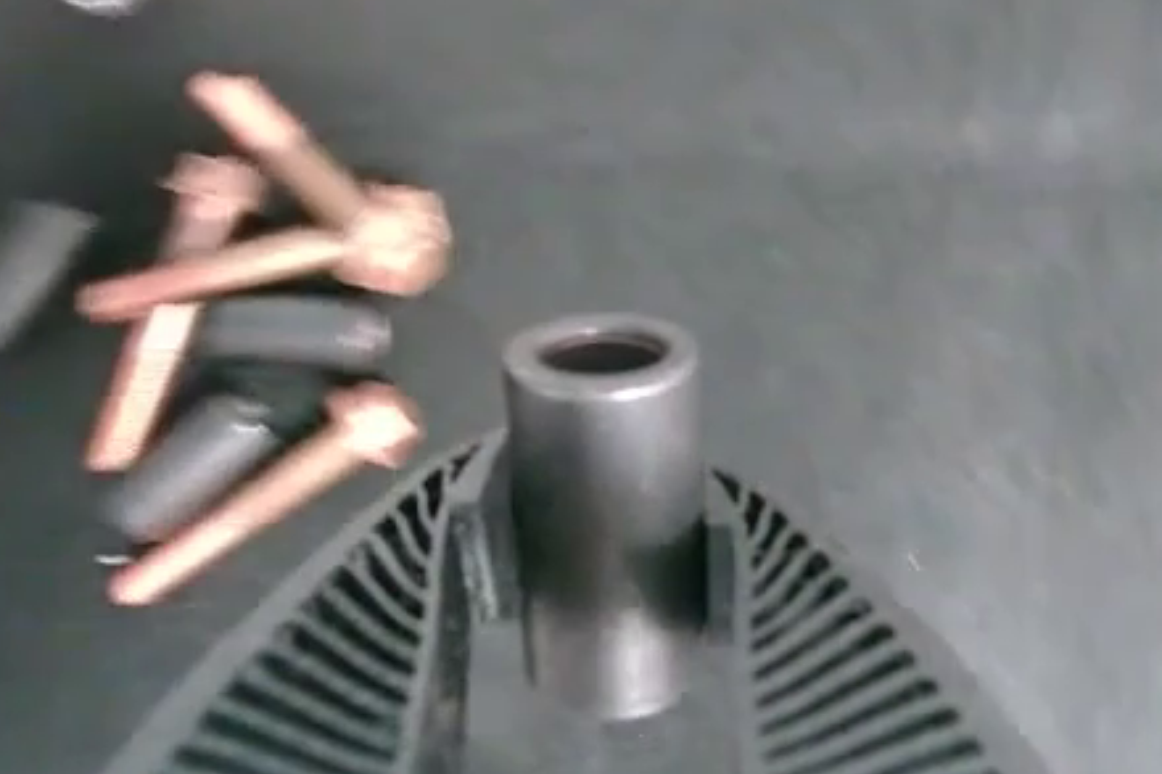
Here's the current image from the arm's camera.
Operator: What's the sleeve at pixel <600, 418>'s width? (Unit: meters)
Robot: 0.020 meters
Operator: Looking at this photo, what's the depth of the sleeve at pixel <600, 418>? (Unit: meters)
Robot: 0.116 meters
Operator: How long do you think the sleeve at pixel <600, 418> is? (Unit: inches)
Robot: 1.8 inches
